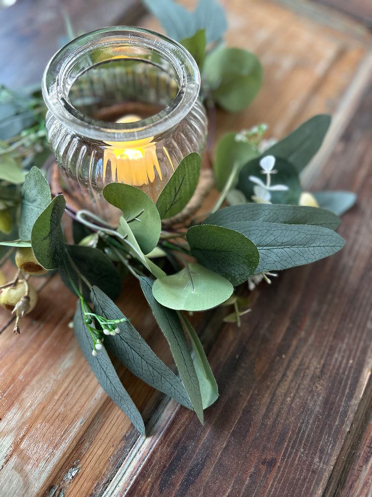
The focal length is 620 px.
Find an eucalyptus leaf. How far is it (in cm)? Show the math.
Location: (176, 345)
Endpoints: (147, 278), (203, 422)
Size in the image = sqrt((203 - 147)^2 + (422 - 278)^2) = 155 px
Physical size: about 7.8 cm
Distance from the camera = focal length * physical size / size in the image = 620 * 7.8 / 155 = 31.2 cm
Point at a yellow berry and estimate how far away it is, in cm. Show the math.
Location: (28, 262)
Endpoints: (17, 249), (40, 274)
Size in the image = sqrt((40 - 17)^2 + (274 - 249)^2) = 34 px
Physical size: about 1.9 cm
Distance from the camera = focal length * physical size / size in the image = 620 * 1.9 / 34 = 34.6 cm
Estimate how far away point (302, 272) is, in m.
0.39
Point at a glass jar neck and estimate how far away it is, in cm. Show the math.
Location: (119, 51)
Endpoints: (42, 84), (198, 77)
Size in the image = sqrt((198 - 42)^2 + (84 - 77)^2) = 156 px
Physical size: about 8.3 cm
Distance from the camera = focal length * physical size / size in the image = 620 * 8.3 / 156 = 33.0 cm
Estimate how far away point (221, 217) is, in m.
0.34
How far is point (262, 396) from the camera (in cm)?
34.5
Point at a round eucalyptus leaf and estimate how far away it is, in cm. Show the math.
Location: (192, 289)
Endpoints: (152, 291), (232, 288)
Size in the image = sqrt((232 - 152)^2 + (291 - 288)^2) = 80 px
Physical size: about 4.1 cm
Distance from the camera = focal length * physical size / size in the image = 620 * 4.1 / 80 = 31.8 cm
